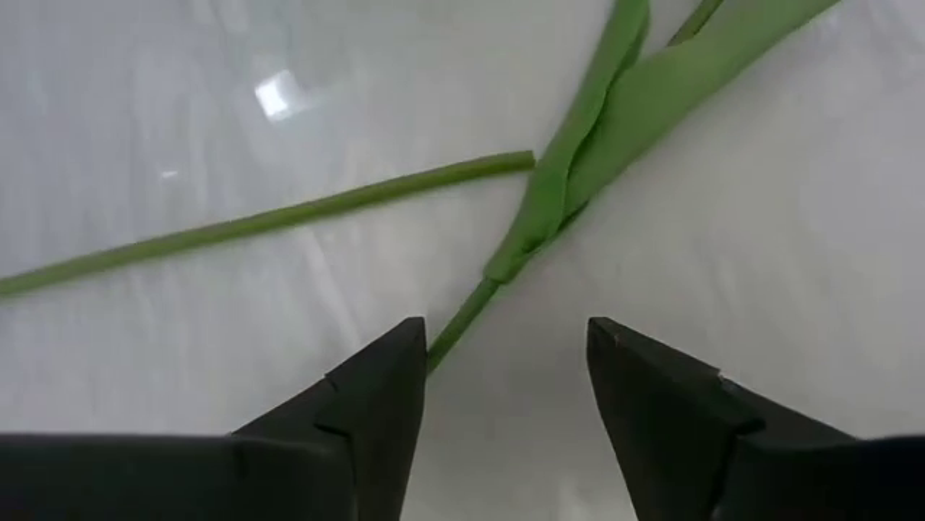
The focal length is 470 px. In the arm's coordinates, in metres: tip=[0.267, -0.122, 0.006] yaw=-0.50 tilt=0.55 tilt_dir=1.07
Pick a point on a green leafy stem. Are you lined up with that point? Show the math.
Green leafy stem: pixel (466, 319)
Spot straight below the gripper: (506, 348)
Gap right in the picture ~ -0.010 m
Gap up in the picture ~ 0.007 m
Picture right, in the arm's axes = (cos(yaw), sin(yaw)) = (cos(-0.50), sin(-0.50)) = (0.878, -0.479)
Picture up, in the arm's axes = (-sin(yaw), cos(yaw)) = (0.479, 0.878)
Move = gap right * picture right + gap up * picture up = -0.010 * (0.878, -0.479) + 0.007 * (0.479, 0.878) = (-0.005, 0.011) m
Target = tip + move = (0.267, -0.122) + (-0.005, 0.011) = (0.262, -0.111) m
Distance to move = sqrt((-0.005)**2 + 0.011**2) = 0.012 m
Lined up (within 0.02 m)? 0.012 < 0.02, so yes
